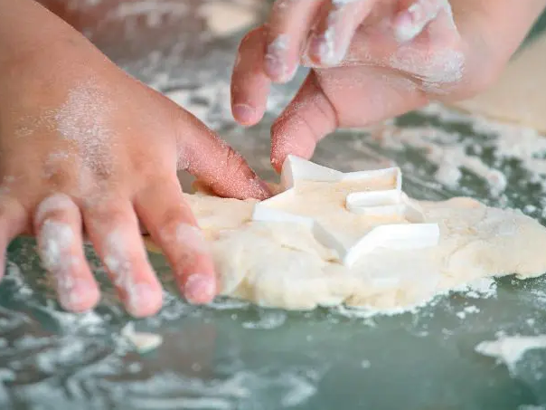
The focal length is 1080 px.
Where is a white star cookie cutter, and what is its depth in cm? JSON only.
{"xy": [354, 206], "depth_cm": 35.1}
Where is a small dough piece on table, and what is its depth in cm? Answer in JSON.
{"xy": [375, 272], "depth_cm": 32.8}
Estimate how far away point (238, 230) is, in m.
0.341
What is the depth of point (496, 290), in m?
0.340
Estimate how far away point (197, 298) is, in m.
0.312
